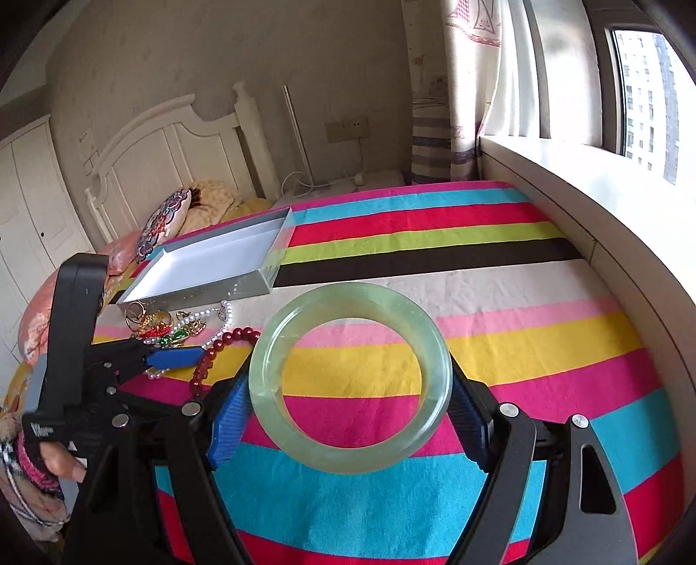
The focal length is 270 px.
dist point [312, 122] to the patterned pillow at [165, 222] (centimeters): 67.7
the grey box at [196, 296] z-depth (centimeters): 28.7
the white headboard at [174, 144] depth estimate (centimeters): 94.1
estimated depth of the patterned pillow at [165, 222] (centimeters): 79.5
